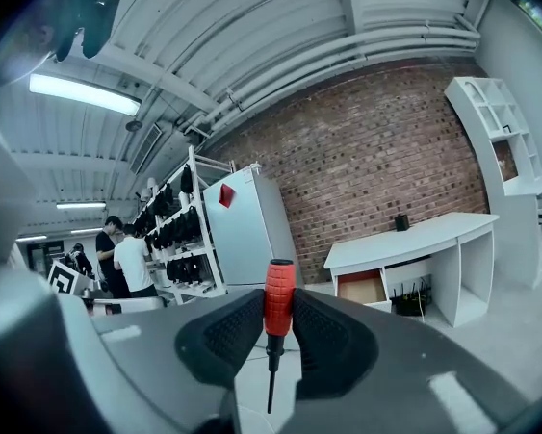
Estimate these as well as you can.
- depth order the spot at <150, 226> vs the spot at <342, 242> - farther: The spot at <150, 226>.
- farther item, the spot at <320, 175> vs the spot at <381, 246>: The spot at <320, 175>.
- the spot at <313, 277> or the spot at <353, 236> farther away: The spot at <313, 277>.
- depth to the spot at <174, 268>: 1.5 meters.
- dist the spot at <313, 277> to the spot at <342, 242>: 0.5 meters.
